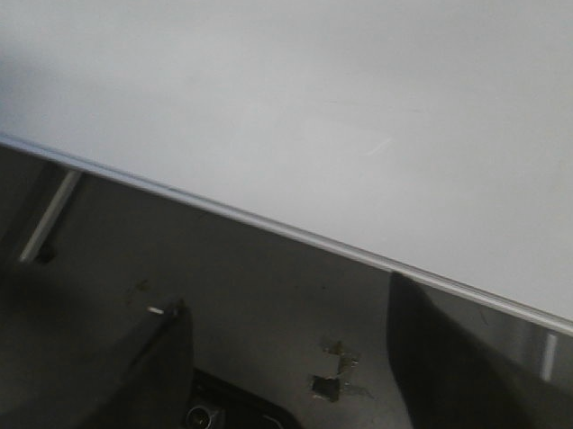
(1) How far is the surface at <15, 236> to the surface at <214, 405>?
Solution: 71.4 cm.
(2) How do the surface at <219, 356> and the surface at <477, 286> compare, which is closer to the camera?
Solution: The surface at <477, 286>.
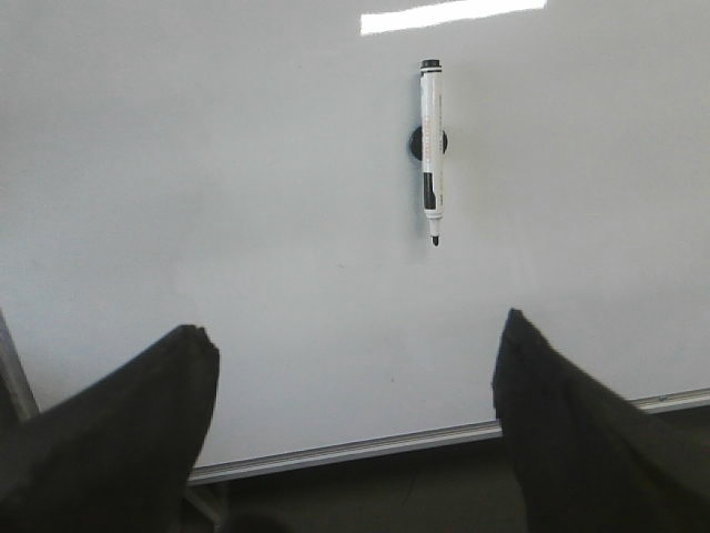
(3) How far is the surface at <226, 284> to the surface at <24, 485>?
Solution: 39.6 cm.
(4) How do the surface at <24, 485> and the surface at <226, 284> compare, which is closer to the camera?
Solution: The surface at <24, 485>.
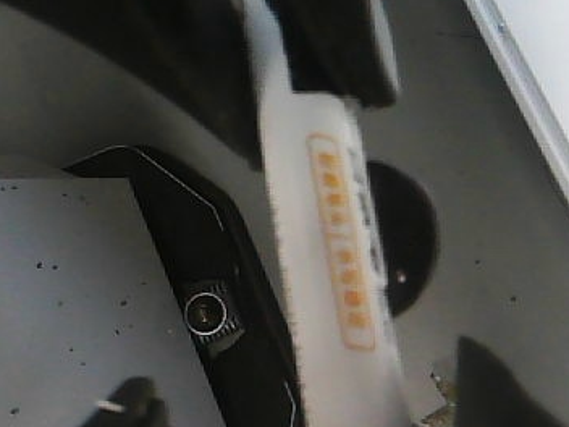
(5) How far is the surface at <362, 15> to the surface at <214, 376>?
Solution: 83.4 cm.
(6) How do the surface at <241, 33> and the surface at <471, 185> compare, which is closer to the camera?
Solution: The surface at <241, 33>.
